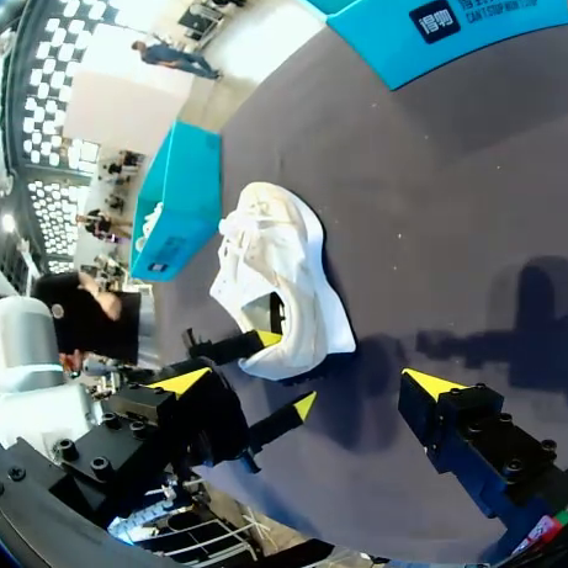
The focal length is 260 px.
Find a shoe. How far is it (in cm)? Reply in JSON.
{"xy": [270, 253], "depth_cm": 27.0}
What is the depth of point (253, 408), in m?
0.409
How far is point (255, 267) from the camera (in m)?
0.256
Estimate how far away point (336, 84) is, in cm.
33.5
